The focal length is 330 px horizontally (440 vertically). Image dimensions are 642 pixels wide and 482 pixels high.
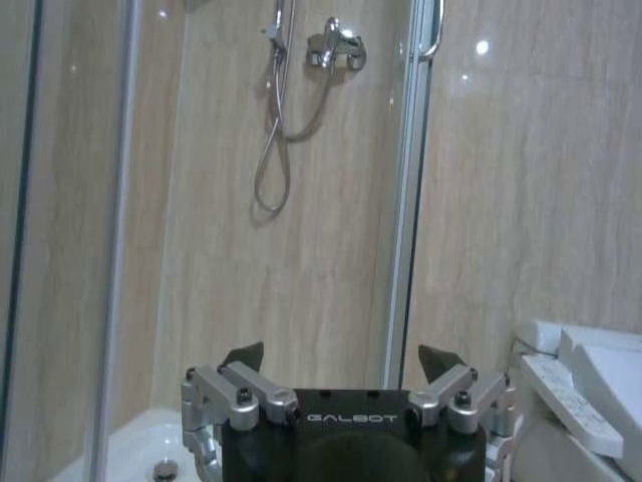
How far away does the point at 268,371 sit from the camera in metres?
1.117

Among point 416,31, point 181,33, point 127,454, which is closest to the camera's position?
point 416,31

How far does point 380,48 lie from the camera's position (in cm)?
112.5

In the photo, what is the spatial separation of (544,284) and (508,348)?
0.193 m

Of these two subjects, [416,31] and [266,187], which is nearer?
[416,31]

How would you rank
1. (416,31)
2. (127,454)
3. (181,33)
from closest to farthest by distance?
(416,31)
(127,454)
(181,33)

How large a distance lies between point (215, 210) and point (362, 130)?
0.554 meters

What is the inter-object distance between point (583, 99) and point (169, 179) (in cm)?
140.9

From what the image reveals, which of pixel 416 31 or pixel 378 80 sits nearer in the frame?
pixel 416 31

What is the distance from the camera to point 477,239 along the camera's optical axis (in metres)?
1.073

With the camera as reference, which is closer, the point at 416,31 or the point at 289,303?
the point at 416,31

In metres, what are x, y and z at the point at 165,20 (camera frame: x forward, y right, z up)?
(1.085, -0.531, 0.555)

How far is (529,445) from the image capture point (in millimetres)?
809

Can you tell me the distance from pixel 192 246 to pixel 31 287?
0.787 meters

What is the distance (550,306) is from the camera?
104.1 cm

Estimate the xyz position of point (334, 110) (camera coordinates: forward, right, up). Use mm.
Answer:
(1130, 33, 343)

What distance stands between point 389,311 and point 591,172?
2.787 feet

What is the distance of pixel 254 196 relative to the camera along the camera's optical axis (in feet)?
3.751

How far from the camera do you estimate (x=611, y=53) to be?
1.049 m

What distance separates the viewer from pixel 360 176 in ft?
3.646

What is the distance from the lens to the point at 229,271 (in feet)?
3.741

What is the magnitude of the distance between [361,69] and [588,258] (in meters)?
0.866

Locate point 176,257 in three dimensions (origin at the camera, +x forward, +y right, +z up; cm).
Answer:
(115.8, -52.6, -3.7)
